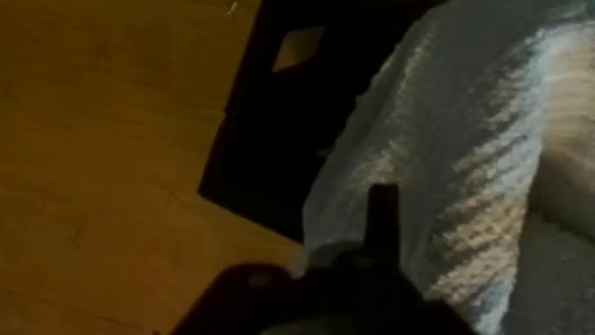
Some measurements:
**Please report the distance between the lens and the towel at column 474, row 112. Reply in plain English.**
The estimated depth of the towel at column 474, row 112 from the camera is 15.1 cm.

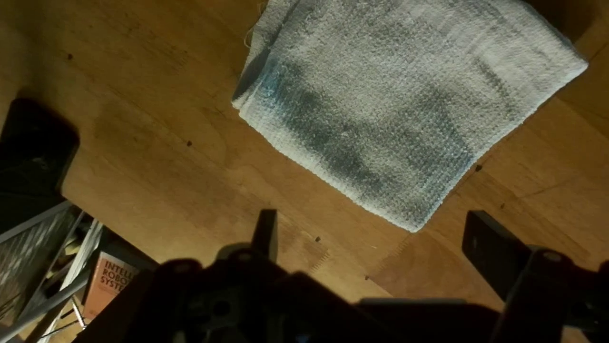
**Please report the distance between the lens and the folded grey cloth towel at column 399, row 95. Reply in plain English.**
The estimated depth of the folded grey cloth towel at column 399, row 95 from the camera is 27.0 cm.

